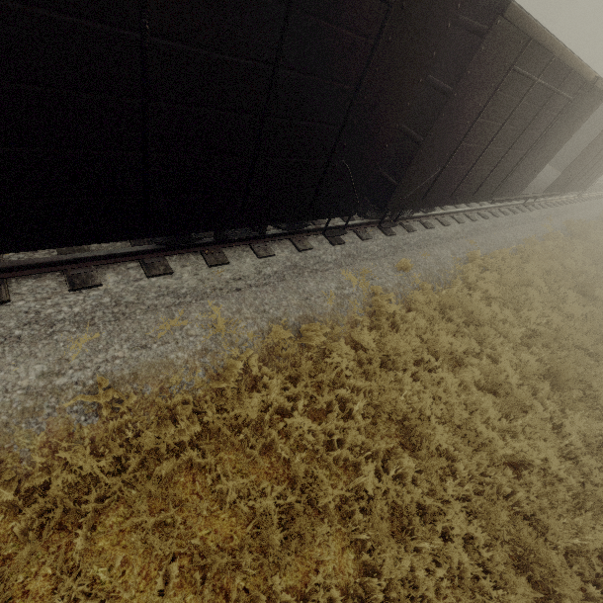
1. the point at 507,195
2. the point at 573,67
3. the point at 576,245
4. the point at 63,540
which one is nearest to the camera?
the point at 63,540

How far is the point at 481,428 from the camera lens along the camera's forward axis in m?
5.42

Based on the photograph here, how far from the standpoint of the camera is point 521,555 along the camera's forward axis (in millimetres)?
4516

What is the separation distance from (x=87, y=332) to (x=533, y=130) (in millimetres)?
10939

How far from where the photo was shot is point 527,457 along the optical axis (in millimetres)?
5504

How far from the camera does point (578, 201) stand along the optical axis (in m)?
20.8

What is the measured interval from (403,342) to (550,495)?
339 centimetres

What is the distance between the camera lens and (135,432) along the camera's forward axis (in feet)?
13.7

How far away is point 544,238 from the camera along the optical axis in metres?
14.1

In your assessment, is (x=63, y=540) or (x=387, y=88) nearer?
(x=63, y=540)

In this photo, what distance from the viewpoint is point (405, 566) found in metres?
4.04

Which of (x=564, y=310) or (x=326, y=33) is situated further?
(x=564, y=310)

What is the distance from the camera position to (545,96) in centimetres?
714

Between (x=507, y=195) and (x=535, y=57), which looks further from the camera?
(x=507, y=195)

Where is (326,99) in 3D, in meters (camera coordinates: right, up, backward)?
(0.33, 2.62, -4.06)

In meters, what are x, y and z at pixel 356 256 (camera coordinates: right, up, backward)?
(1.35, 1.10, -7.72)

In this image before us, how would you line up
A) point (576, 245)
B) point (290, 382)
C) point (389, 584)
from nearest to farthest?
point (389, 584), point (290, 382), point (576, 245)

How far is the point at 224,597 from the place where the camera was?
11.6 ft

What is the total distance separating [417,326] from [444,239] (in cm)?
433

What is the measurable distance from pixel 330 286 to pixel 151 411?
159 inches

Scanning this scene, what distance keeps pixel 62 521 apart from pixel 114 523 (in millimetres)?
510

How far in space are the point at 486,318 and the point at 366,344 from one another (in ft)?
13.7

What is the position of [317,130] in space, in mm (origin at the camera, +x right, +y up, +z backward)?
(227, 2365, -4354)
